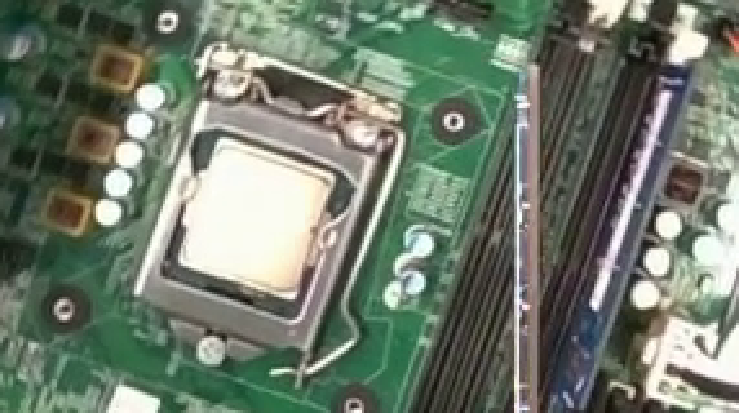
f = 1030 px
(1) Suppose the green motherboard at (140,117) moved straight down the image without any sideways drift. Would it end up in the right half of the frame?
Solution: no
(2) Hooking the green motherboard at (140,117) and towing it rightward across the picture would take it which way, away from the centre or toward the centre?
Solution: toward the centre
